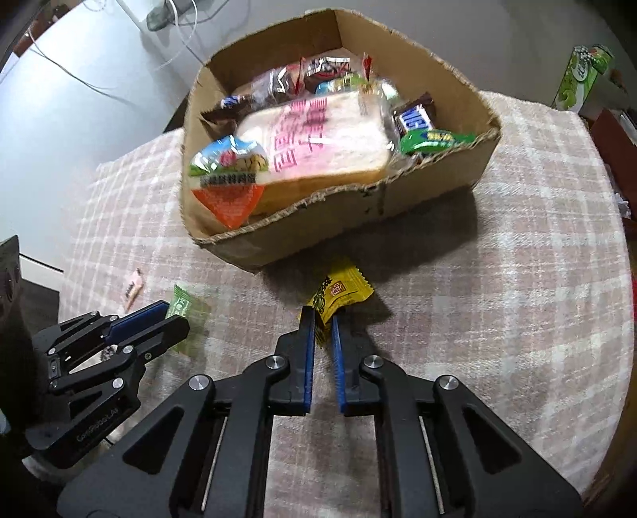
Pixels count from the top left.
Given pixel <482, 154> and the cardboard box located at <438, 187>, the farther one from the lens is the cardboard box located at <438, 187>.
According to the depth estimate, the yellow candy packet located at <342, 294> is 12.2 cm from the camera.
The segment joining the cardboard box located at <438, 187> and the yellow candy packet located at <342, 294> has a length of 7.4 cm.
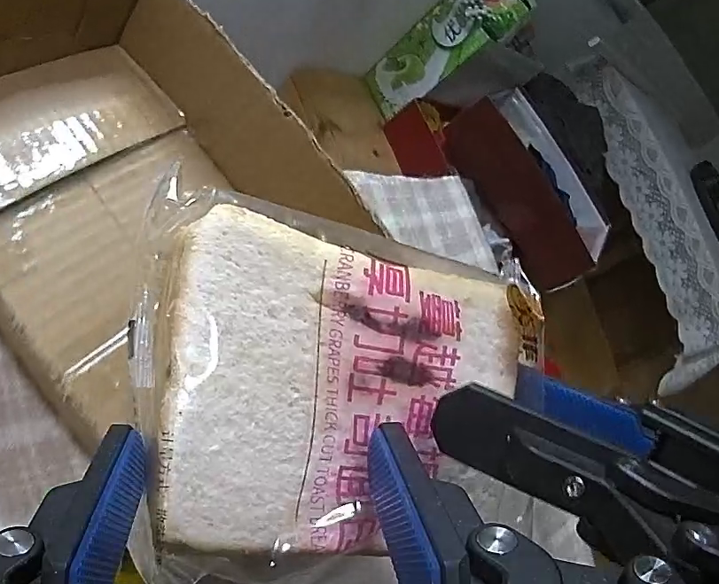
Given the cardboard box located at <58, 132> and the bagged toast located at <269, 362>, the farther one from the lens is the cardboard box.
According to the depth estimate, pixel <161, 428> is 10.6 cm from the camera.
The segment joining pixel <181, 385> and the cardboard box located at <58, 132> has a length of 20.1 cm.
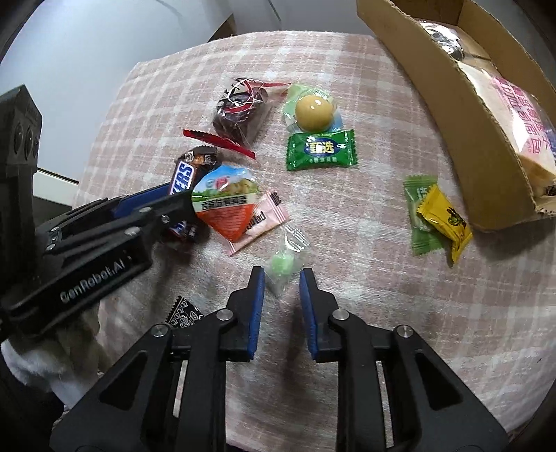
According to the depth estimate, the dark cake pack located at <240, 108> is 12.5 cm from the camera.
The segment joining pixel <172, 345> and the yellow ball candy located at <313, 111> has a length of 14.5 cm.
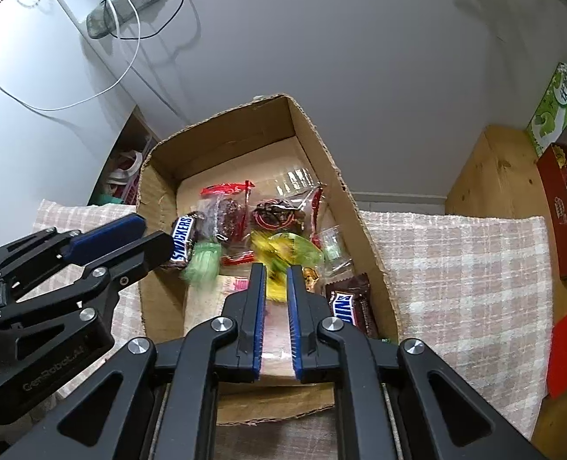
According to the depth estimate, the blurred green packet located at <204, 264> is 20.6 cm from the camera.
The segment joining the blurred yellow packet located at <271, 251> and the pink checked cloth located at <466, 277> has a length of 17.4 cm.
